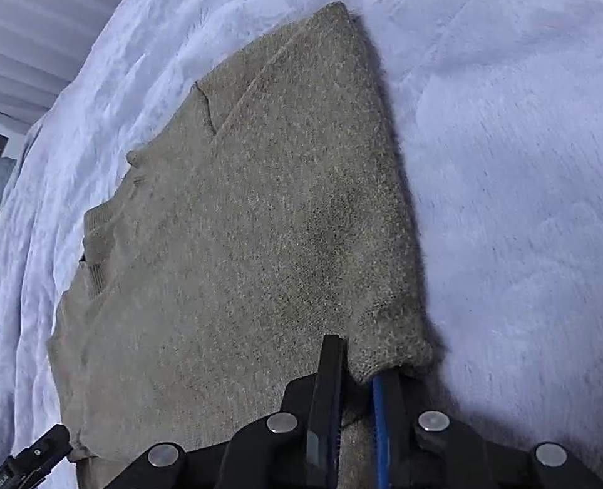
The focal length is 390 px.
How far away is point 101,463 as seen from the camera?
0.246 meters

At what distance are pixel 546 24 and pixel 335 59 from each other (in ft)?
0.261

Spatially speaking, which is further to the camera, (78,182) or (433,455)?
(78,182)

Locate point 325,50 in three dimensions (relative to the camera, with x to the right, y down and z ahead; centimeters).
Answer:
(0.8, -7.8, 14.2)

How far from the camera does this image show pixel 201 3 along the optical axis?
0.957 feet

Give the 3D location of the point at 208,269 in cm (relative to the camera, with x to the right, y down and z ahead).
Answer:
(-4.2, 1.1, 16.9)

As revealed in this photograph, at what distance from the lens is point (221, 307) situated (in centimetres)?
15.7

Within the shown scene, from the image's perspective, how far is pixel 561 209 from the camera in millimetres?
81

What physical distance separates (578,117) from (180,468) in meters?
0.128

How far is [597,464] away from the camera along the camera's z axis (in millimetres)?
60

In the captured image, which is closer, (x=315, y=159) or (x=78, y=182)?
(x=315, y=159)

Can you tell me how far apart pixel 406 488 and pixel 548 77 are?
0.115m

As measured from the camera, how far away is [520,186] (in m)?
0.090

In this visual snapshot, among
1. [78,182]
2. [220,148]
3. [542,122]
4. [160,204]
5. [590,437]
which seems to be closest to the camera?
[590,437]

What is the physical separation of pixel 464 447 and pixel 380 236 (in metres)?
0.063

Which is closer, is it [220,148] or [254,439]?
[254,439]

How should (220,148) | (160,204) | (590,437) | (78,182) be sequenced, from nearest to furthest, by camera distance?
(590,437) < (220,148) < (160,204) < (78,182)

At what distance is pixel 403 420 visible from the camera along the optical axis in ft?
0.252

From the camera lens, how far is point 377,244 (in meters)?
0.109

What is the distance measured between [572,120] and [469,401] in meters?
0.082

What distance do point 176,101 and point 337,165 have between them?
18.8 cm

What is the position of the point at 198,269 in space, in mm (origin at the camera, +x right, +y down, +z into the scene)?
(-48, 11, 175)

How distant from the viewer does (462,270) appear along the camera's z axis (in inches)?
3.80
